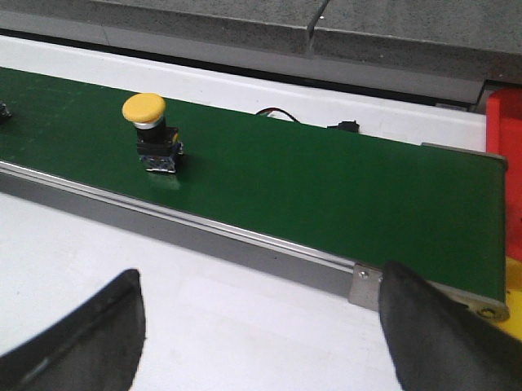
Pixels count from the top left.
end effector tip to the green belt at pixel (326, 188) distance: 0.265 metres
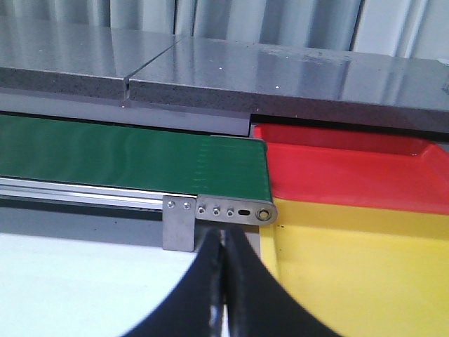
end effector tip to the yellow tray at pixel (365, 267) distance: 0.298 metres
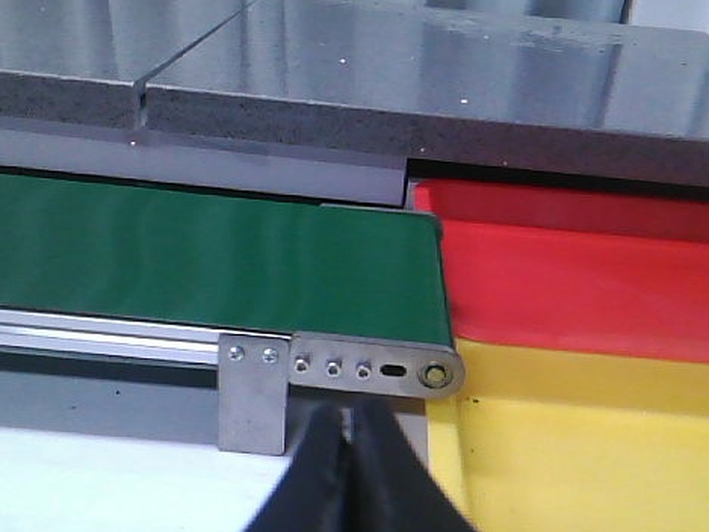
end effector tip to the yellow tray at pixel (638, 504) distance: 0.286 metres
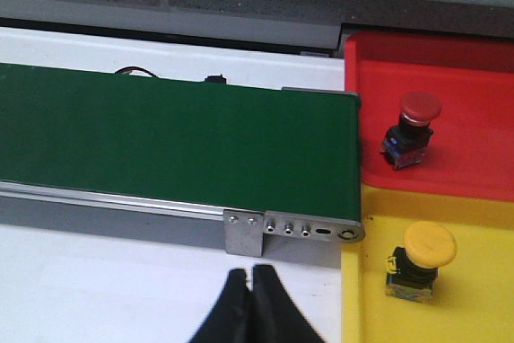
end effector tip to the red button at pixel (413, 124) distance: 0.349 metres
